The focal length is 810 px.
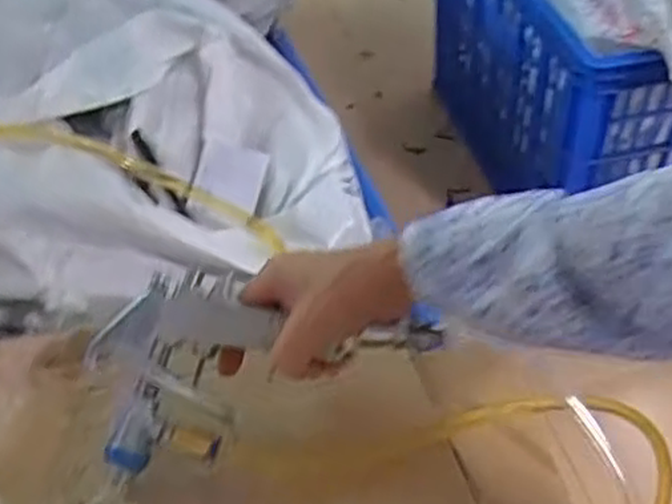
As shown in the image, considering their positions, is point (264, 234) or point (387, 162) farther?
point (387, 162)

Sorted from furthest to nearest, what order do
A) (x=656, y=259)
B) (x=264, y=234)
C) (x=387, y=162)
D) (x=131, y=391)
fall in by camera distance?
(x=387, y=162), (x=264, y=234), (x=131, y=391), (x=656, y=259)

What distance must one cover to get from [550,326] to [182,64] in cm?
49.5

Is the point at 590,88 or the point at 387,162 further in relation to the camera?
the point at 387,162

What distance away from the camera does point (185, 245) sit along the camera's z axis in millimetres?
679

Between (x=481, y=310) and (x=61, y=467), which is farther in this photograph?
(x=61, y=467)

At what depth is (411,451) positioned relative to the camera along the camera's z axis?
1.699ft

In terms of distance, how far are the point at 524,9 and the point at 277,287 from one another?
3.617 ft

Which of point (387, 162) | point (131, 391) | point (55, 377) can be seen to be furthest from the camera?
point (387, 162)

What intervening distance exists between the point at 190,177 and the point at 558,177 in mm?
866

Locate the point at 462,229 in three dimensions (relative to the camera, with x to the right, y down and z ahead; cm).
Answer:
(6.9, -1.2, 44.1)

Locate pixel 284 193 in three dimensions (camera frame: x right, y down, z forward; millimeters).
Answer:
(-51, -57, 793)

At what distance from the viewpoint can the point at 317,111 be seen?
0.814 metres

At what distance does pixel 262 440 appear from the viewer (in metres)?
0.498

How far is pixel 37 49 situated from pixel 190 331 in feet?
1.402

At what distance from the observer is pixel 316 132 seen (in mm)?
799

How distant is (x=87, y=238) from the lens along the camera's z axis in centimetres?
67.2

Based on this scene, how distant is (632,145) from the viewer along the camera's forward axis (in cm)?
133.9

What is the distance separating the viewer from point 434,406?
53.5 cm

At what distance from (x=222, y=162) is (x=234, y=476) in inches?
15.07

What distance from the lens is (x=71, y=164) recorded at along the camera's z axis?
2.214 feet

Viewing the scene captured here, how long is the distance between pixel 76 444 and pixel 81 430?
13 mm

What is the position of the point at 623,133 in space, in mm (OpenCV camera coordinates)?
(469, -193, 1319)
